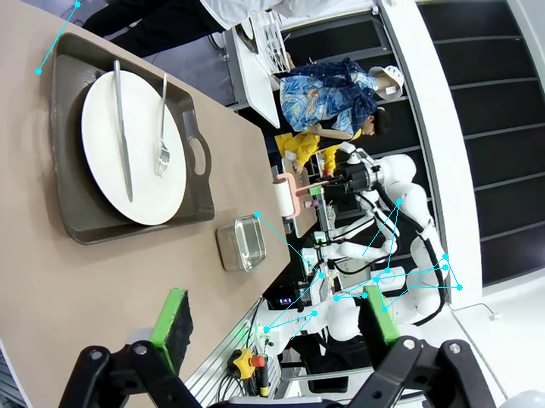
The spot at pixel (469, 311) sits thirteen feet from the camera.
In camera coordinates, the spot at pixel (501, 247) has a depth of thirteen feet.
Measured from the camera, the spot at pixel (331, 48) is fifteen feet away.
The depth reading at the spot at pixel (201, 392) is two feet.
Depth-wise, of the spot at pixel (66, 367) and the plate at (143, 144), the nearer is the spot at pixel (66, 367).
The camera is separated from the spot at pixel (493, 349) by nine feet.
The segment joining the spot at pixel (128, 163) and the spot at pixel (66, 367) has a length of one foot.
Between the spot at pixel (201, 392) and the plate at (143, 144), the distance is two feet.
